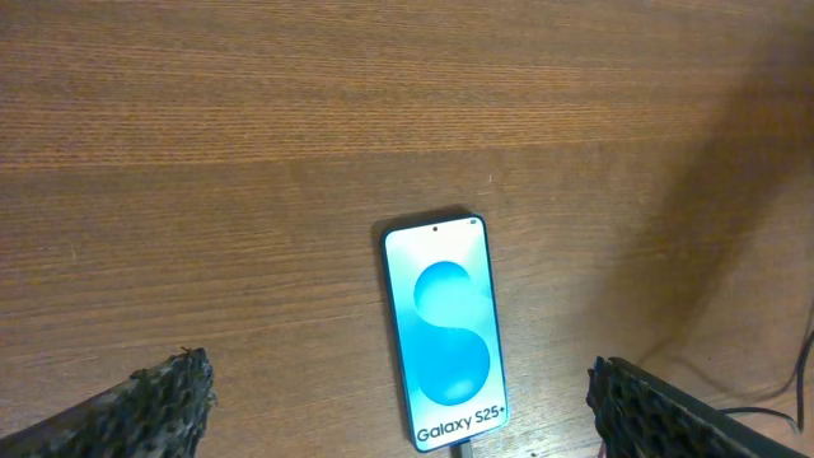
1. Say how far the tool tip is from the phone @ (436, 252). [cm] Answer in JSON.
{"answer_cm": 19.0}
